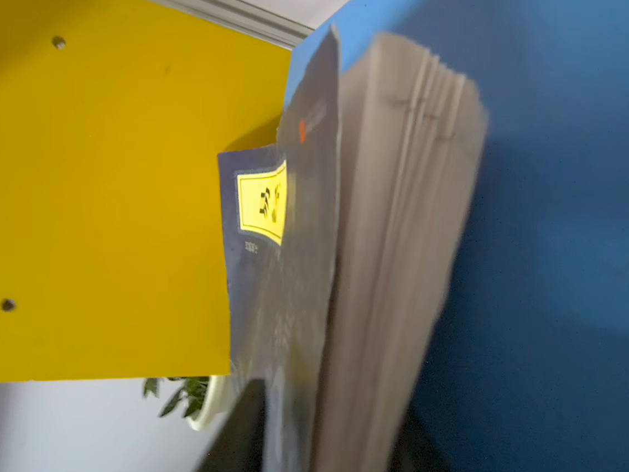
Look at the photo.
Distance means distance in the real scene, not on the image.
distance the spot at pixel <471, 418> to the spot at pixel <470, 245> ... 4 centimetres.
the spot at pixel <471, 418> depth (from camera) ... 9 centimetres.
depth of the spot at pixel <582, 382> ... 7 centimetres.
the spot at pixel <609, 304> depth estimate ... 7 centimetres.
